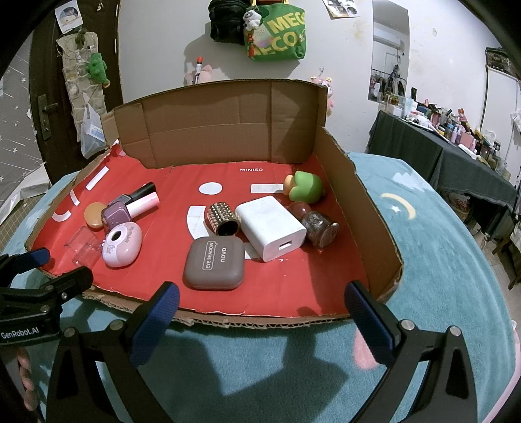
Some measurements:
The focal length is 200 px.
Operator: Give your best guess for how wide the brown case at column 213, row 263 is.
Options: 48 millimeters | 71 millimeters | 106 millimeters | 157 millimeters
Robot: 48 millimeters
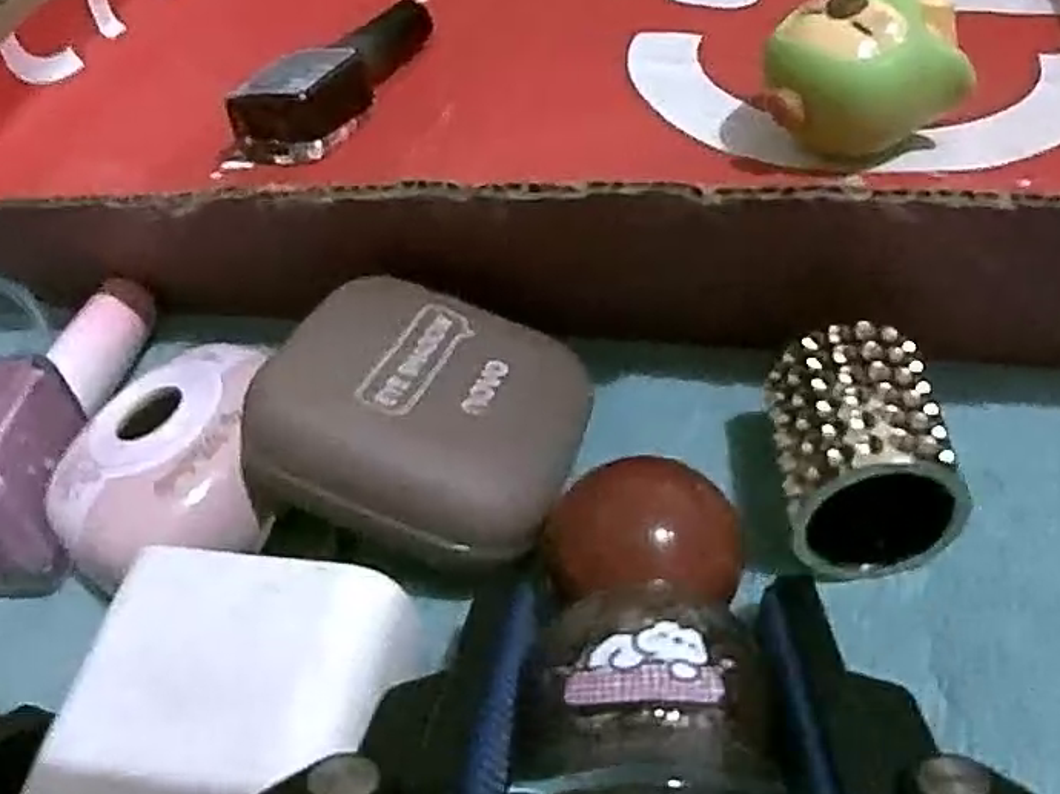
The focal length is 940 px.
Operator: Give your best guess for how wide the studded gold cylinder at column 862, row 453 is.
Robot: 24 millimeters
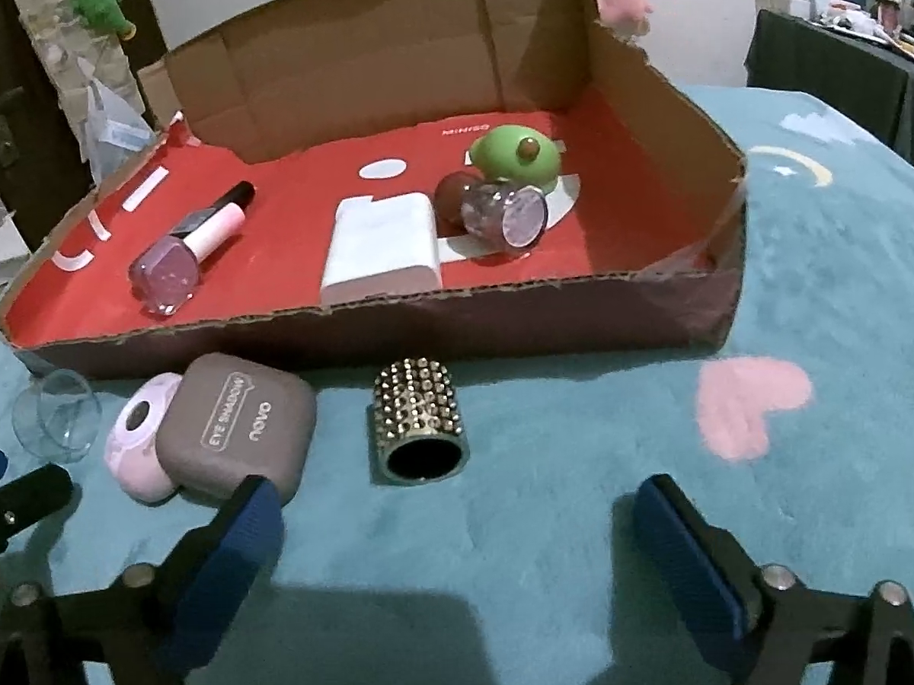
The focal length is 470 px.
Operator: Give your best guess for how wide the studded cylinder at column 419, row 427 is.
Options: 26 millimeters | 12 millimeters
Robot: 26 millimeters
